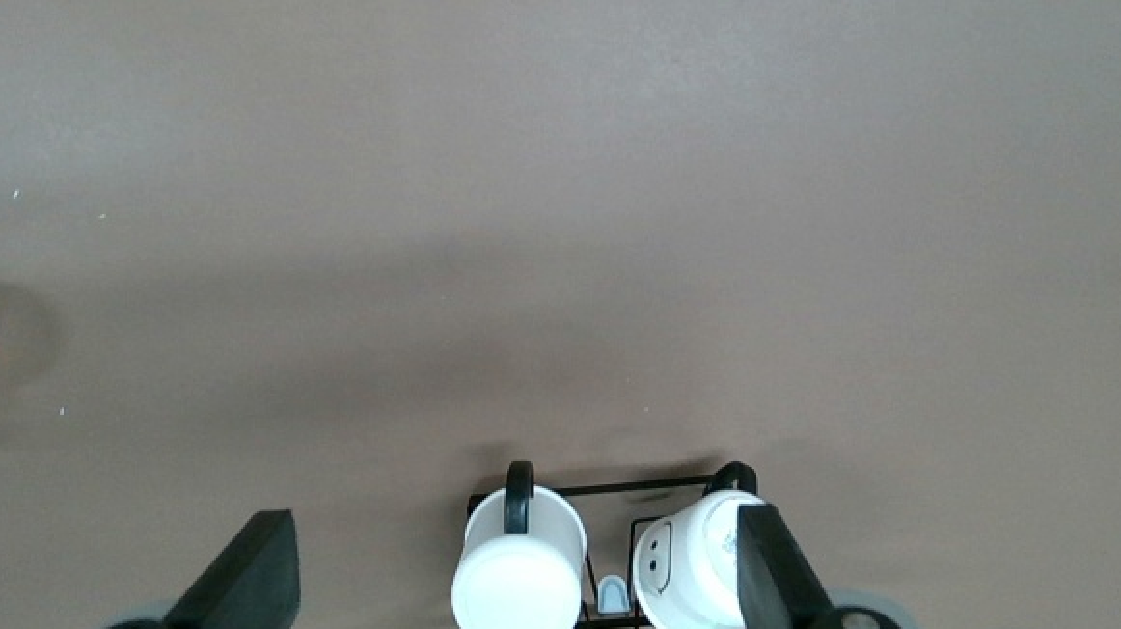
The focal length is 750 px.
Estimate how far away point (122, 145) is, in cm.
59.6
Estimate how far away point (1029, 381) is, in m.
0.63
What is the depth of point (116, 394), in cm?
63.0
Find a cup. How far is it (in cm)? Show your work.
Location: (521, 562)
Opposite edges: (461, 555), (582, 567)
Size in pixels = sqrt((582 - 461)**2 + (567 - 555)**2) = 122 px
Real size ~ 8.3 cm
Depth = focal length * real size / size in pixels = 750 * 8.3 / 122 = 51.0 cm
